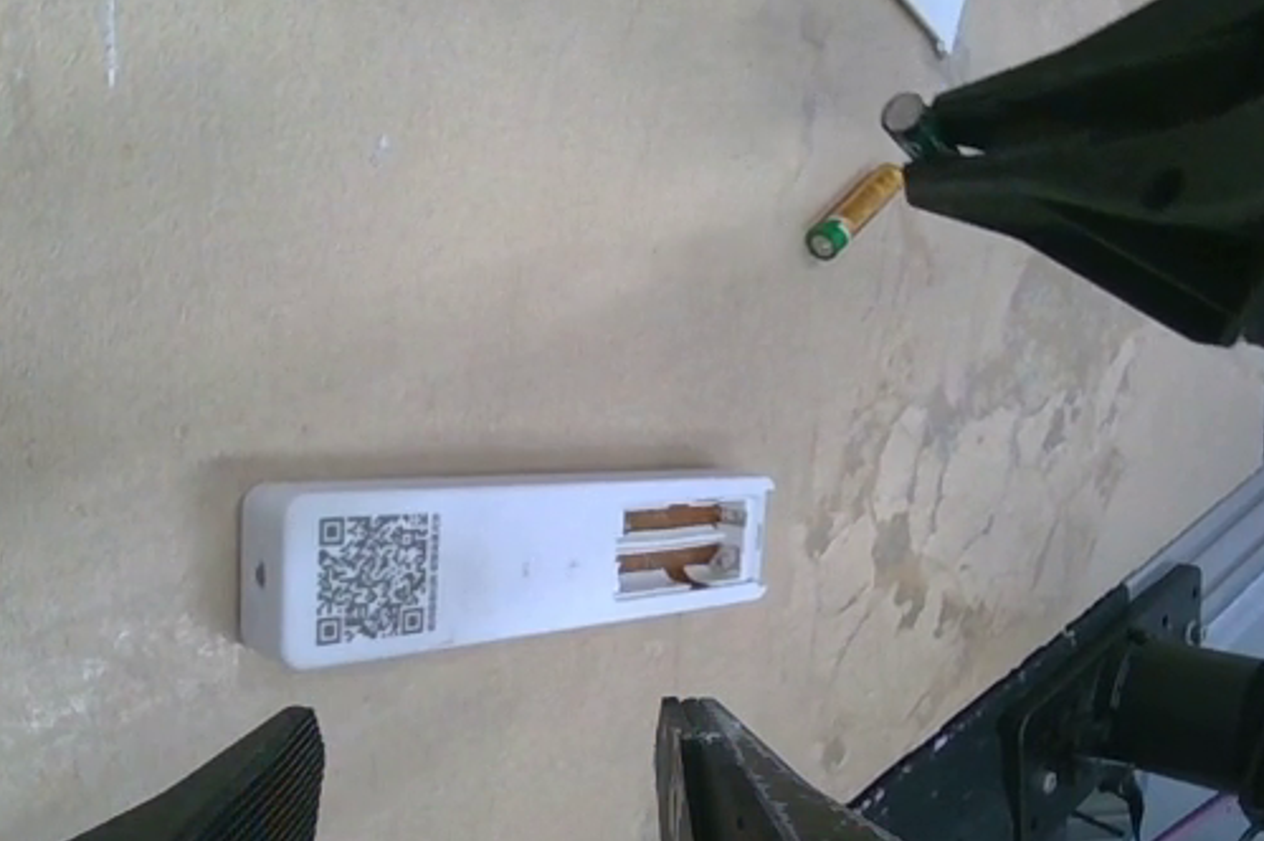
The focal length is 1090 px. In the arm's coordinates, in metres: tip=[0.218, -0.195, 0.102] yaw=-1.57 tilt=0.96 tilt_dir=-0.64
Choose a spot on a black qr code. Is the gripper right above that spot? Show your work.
Black qr code: at (376, 591)
Spot straight below the gripper: (213, 611)
Offset right in the image: about 0.025 m
Offset up in the image: about 0.004 m
Image right, in the arm's axes = (cos(yaw), sin(yaw)) = (cos(-1.57), sin(-1.57)) = (0.001, -1.000)
Image up, in the arm's axes = (-sin(yaw), cos(yaw)) = (1.000, 0.001)
Move = offset right * image right + offset up * image up = 0.025 * (0.001, -1.000) + 0.004 * (1.000, 0.001) = (0.004, -0.025) m
Goal = tip + move = (0.218, -0.195) + (0.004, -0.025) = (0.222, -0.220) m
Length of the move = sqrt(0.004^2 + (-0.025)^2) = 0.025 m
Lined up (within 0.02 m)? 0.025 >= 0.02, so no
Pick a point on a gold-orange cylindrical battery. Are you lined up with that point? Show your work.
Gold-orange cylindrical battery: at (877, 186)
Spot straight below the gripper: (213, 611)
Offset right in the image: about 0.215 m
Offset up in the image: about 0.110 m
Image right, in the arm's axes = (cos(yaw), sin(yaw)) = (cos(-1.57), sin(-1.57)) = (0.001, -1.000)
Image up, in the arm's axes = (-sin(yaw), cos(yaw)) = (1.000, 0.001)
Move = offset right * image right + offset up * image up = 0.215 * (0.001, -1.000) + 0.110 * (1.000, 0.001) = (0.110, -0.215) m
Goal = tip + move = (0.218, -0.195) + (0.110, -0.215) = (0.328, -0.410) m
Length of the move = sqrt(0.110^2 + (-0.215)^2) = 0.242 m
Lined up (within 0.02 m)? 0.242 >= 0.02, so no
